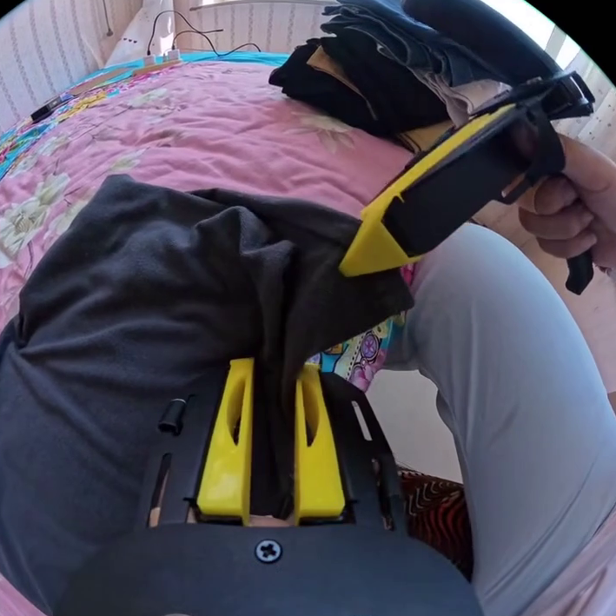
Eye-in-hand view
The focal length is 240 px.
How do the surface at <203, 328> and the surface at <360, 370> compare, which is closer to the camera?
The surface at <203, 328>
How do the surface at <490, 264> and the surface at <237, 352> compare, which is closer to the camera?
The surface at <237, 352>
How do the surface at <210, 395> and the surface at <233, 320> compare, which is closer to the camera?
The surface at <210, 395>
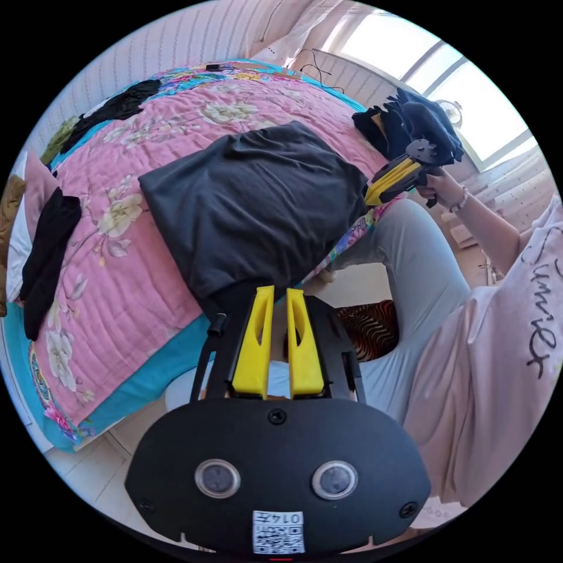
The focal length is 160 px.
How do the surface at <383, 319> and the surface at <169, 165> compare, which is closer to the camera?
The surface at <169, 165>
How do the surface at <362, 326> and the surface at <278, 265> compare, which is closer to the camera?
The surface at <278, 265>
